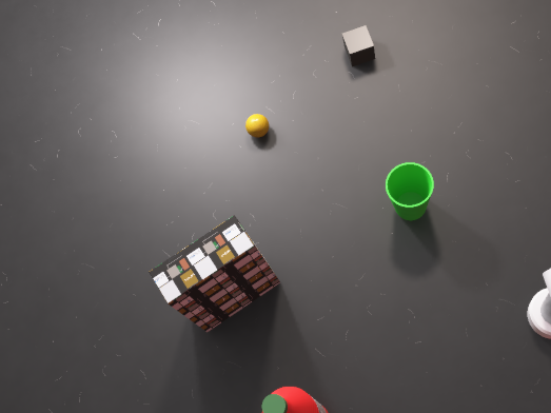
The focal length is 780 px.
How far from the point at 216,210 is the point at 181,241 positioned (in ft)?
0.274

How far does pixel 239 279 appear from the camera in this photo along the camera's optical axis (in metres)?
1.215

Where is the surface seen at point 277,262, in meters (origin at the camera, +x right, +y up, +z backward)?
(0.004, -0.098, -1.351)

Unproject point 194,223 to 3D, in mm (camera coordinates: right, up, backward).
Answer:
(-145, -31, -1405)

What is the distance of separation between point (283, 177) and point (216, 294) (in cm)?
29.1

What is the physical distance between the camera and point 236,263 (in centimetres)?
115.5

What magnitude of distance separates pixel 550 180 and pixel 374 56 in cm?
39.5

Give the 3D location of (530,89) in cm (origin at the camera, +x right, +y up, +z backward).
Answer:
(45.8, 21.1, -137.6)

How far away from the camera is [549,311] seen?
1147 millimetres

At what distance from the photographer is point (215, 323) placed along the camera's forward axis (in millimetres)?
1320

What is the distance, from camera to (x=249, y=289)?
127.5cm

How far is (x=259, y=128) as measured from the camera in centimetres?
140.5

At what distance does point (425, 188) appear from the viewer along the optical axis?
51.17 inches

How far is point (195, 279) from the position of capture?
3.722 ft

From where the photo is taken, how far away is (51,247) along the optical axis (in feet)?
4.725
